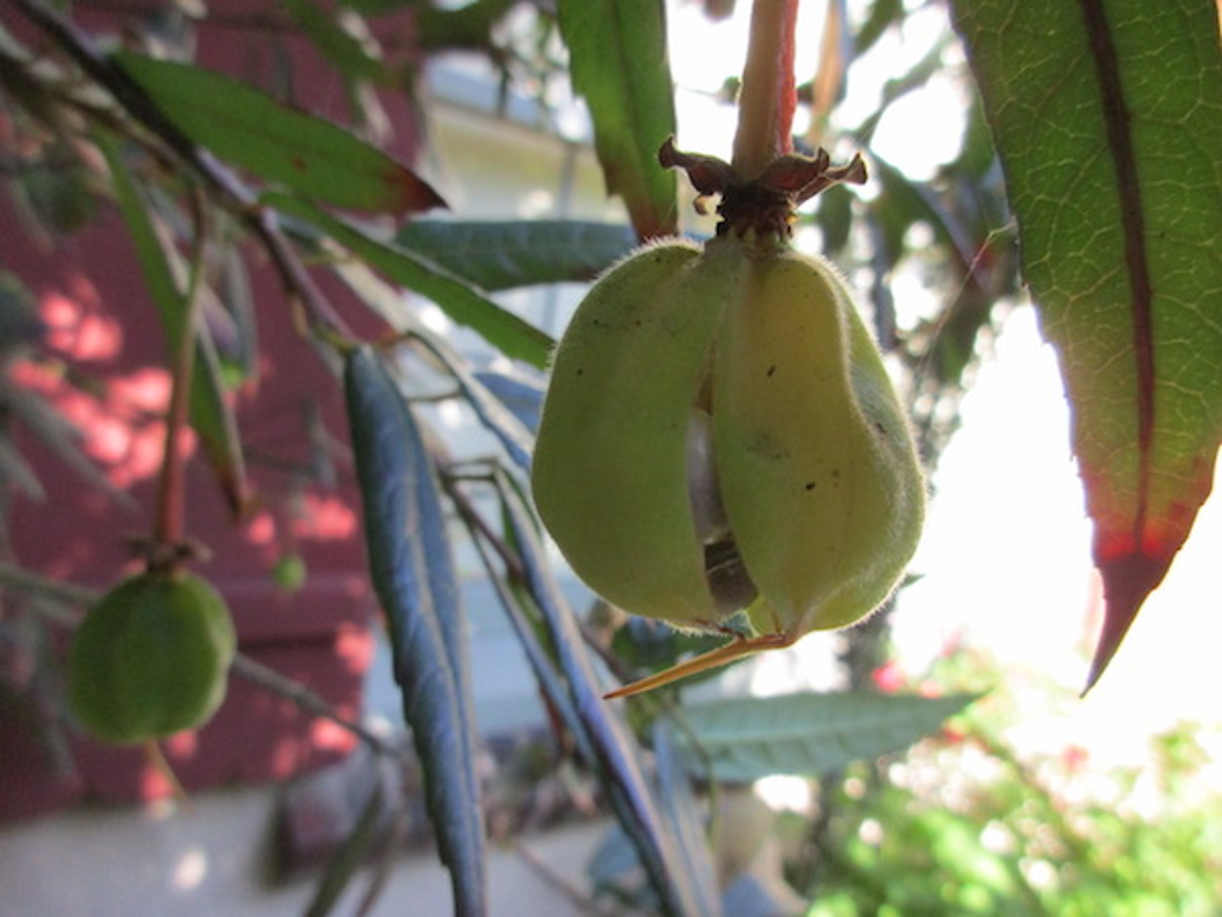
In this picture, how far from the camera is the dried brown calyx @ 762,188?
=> Roughly 76 millimetres
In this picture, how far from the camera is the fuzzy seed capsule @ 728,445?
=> Roughly 73 millimetres
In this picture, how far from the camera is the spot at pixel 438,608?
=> Roughly 106 millimetres
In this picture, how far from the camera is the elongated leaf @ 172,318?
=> Roughly 158 millimetres
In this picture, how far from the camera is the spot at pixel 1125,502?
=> Roughly 72 millimetres
